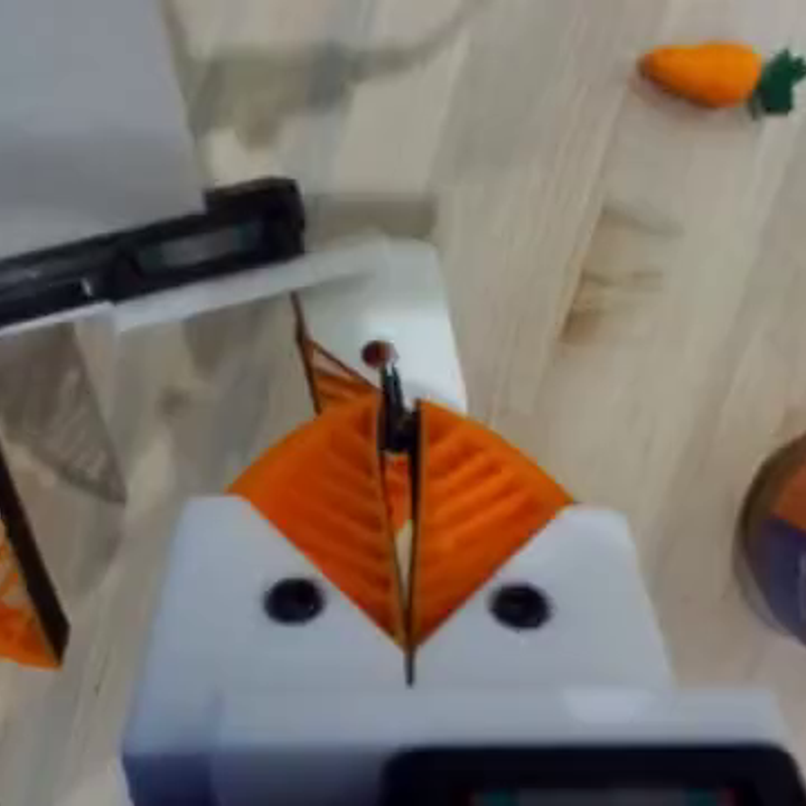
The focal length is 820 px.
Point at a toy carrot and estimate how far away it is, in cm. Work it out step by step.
Pixel: (717, 75)
Edge pixels: (643, 60), (791, 87)
Size in the image = √((791 - 643)² + (87 - 60)²) = 150 px
True size ≈ 7.3 cm
Depth = focal length × true size / size in the image = 820 × 7.3 / 150 = 39.9 cm
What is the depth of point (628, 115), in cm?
41.1
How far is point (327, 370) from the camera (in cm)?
23.6
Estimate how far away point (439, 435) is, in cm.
18.2
